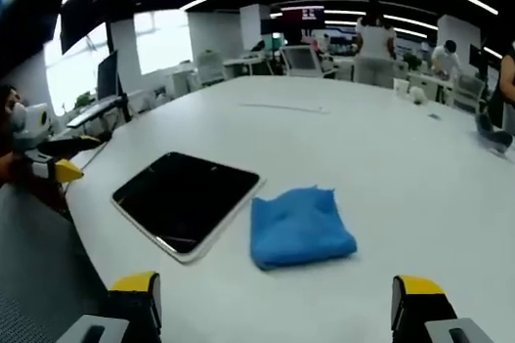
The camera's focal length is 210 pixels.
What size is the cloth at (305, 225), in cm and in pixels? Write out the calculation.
True span ≈ 9.6 cm
Endpoints: (251, 235), (341, 219)
Span in pixels = √((341 − 251)² + (235 − 219)²) = 91 px
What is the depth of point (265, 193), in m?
0.270
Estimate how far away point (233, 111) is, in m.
0.569
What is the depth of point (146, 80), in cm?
393.9
